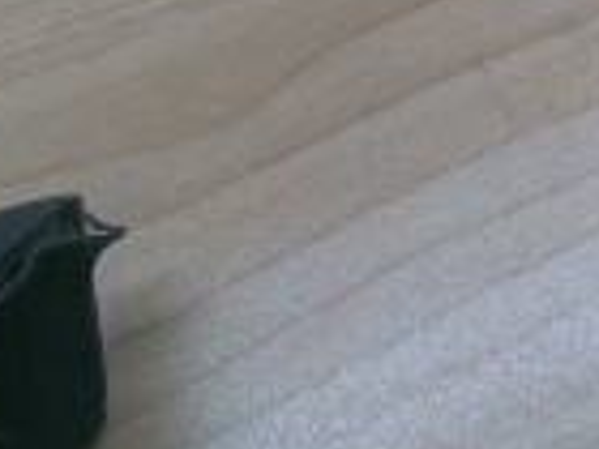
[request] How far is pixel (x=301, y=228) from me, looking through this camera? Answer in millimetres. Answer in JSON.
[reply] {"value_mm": 110}
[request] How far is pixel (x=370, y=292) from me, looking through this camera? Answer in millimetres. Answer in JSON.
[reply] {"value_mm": 106}
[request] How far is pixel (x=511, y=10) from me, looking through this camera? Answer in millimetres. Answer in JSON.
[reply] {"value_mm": 117}
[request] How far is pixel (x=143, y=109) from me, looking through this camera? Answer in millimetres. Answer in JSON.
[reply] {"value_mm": 119}
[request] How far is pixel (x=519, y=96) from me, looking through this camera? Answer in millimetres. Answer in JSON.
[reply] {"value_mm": 112}
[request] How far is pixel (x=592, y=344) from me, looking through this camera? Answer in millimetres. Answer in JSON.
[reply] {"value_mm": 99}
